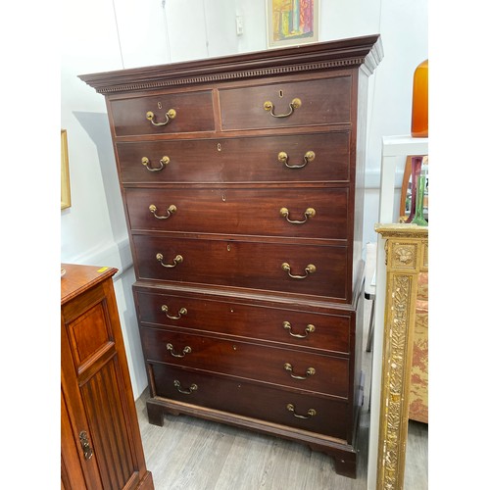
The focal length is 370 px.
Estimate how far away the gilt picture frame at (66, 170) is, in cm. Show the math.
Edge pixels: (63, 129), (65, 209)
Physical span ~ 28.8 cm
Span in the image = sqrt((65 - 63)**2 + (209 - 129)**2) = 80 px
Distance = focal length * physical span / span in the image = 370 * 28.8 / 80 = 133.2 cm
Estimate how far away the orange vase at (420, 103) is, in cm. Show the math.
Edge pixels: (419, 64), (419, 138)
Physical span ~ 21.6 cm
Span in the image = 138 - 64 = 74 px
Distance = focal length * physical span / span in the image = 370 * 21.6 / 74 = 108.0 cm
